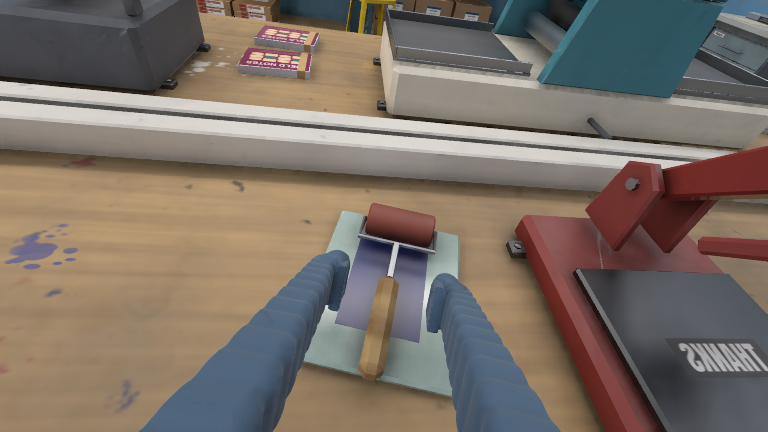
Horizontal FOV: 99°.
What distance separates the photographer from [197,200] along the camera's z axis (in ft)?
1.402

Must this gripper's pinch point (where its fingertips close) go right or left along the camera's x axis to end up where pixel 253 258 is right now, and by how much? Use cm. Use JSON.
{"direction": "left", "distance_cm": 15.3}

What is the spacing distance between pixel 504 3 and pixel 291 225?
3.817m

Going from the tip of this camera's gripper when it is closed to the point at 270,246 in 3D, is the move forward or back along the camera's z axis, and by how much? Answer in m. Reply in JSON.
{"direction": "forward", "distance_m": 0.095}

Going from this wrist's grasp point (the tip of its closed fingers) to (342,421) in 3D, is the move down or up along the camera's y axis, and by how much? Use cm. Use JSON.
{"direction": "down", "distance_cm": 10.5}

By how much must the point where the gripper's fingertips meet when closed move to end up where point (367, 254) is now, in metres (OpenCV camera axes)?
(-0.023, -0.020, 0.093)

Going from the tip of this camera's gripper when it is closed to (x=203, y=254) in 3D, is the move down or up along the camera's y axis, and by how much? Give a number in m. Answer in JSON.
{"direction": "up", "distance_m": 0.023}

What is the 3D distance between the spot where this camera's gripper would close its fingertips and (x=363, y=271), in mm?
80

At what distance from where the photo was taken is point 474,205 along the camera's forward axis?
496 millimetres

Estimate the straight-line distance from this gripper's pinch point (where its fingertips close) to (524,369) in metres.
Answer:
0.164

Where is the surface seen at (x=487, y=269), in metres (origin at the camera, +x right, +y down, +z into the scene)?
(0.130, 0.067, 0.410)

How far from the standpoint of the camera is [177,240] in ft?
1.244

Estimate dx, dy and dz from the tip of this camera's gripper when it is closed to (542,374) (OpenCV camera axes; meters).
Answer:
(0.153, 0.091, 0.029)

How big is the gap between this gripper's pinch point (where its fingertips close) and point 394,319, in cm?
5.5

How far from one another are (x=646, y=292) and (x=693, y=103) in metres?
0.569

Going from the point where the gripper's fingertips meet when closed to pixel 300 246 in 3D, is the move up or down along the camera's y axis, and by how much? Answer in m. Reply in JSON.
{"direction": "up", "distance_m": 0.029}

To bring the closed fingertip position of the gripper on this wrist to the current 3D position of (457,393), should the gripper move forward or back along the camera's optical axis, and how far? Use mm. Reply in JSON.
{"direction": "back", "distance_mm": 145}

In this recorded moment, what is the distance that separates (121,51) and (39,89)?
0.431 feet

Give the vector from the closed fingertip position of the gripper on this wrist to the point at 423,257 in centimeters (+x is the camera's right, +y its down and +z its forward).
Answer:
(4.4, -1.6, 10.1)

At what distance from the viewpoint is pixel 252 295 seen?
13.51 inches
